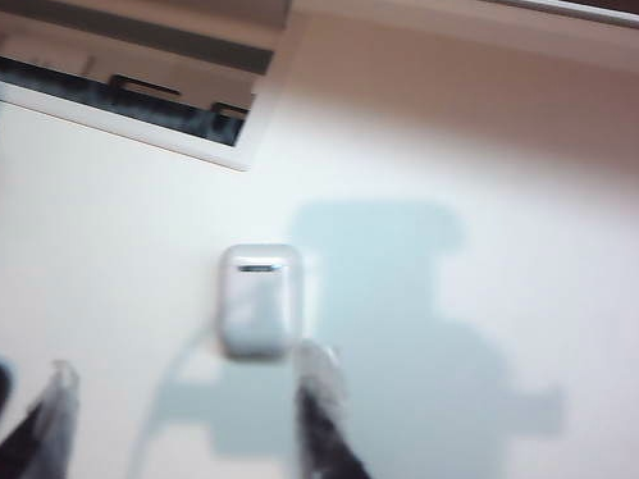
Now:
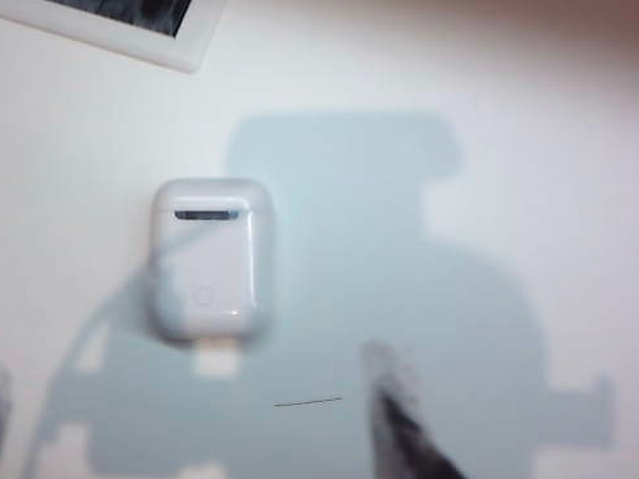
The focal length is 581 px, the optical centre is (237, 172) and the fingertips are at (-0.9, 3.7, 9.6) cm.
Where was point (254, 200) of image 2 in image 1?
[289, 259]
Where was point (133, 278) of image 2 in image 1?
[206, 315]
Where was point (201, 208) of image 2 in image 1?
[254, 263]
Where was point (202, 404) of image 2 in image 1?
[256, 404]
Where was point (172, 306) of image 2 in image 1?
[233, 334]
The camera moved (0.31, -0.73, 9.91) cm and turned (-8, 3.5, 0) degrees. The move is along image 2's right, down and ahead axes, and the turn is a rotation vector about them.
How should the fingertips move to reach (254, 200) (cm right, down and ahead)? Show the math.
Match in image 1: (289, 259)
Lens distortion: small
Corrected for the turn = (289, 259) rotated by (8, -3.5, 0) degrees = (253, 177)
Shift in y = 177 - 200 = -23 px
Pixels from centre = 177 - 172 = 5 px
Depth = (focal length * move down - pixels from centre * move ahead) / shift = (581 * (-0.73) - 5 * 9.91) / (-23) = (-424.13 - 49.55) / (-23) = -473.68 / (-23) = 20.6 cm
Right of the camera = (x - centre x) * depth / focal length = (254 - 237) * 20.6 / 581 = 0.6 cm
Down from the camera = (y - centre y) * depth / focal length = (200 - 172) * 20.6 / 581 = 1.0 cm
Offset = (right, down, depth) - fingertips = (0.6, 1.0, 20.6) - (-0.9, 3.7, 9.6) = (1.5, -2.7, 11.0) cm
Is that point where the fingertips would close? no
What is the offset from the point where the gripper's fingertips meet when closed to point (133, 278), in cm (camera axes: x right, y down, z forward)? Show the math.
Match in image 1: (206, 315)
Lens distortion: small
Corrected for the turn = (206, 315) rotated by (8, -3.5, 0) degrees = (171, 232)
Shift in y = 232 - 278 = -46 px
Pixels from centre = 232 - 172 = 60 px
Depth = (focal length * move down - pixels from centre * move ahead) / shift = (581 * (-0.73) - 60 * 9.91) / (-46) = (-424.13 - 594.6) / (-46) = -1018.73 / (-46) = 22.1 cm
Right of the camera = (x - centre x) * depth / focal length = (133 - 237) * 22.1 / 581 = -4.0 cm
Down from the camera = (y - centre y) * depth / focal length = (278 - 172) * 22.1 / 581 = 4.0 cm
Offset = (right, down, depth) - fingertips = (-4.0, 4.0, 22.1) - (-0.9, 3.7, 9.6) = (-3.1, 0.3, 12.5) cm
Is that point where the fingertips would close? no
